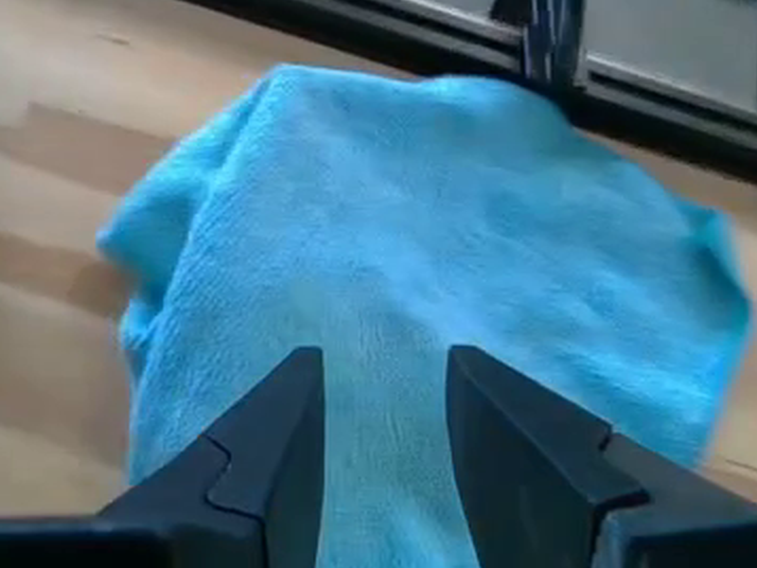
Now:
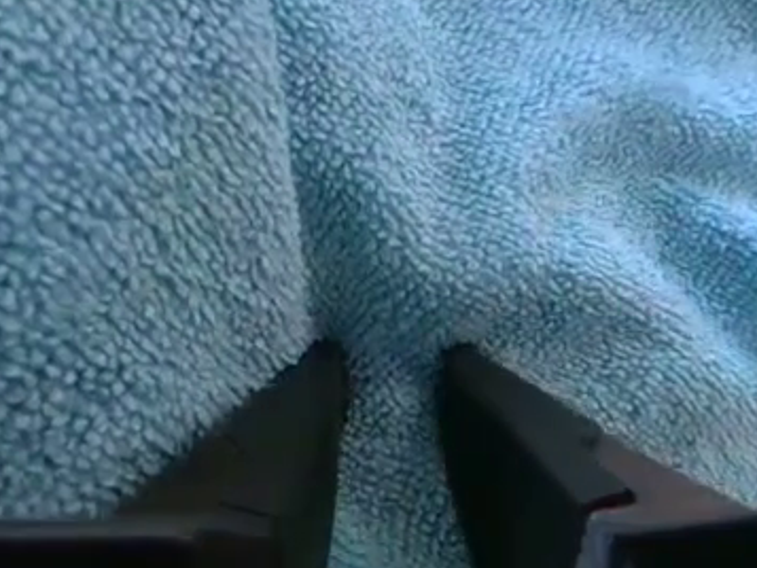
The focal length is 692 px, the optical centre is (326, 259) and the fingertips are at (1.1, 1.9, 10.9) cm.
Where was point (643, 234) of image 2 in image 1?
[550, 374]
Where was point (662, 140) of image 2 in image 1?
[556, 323]
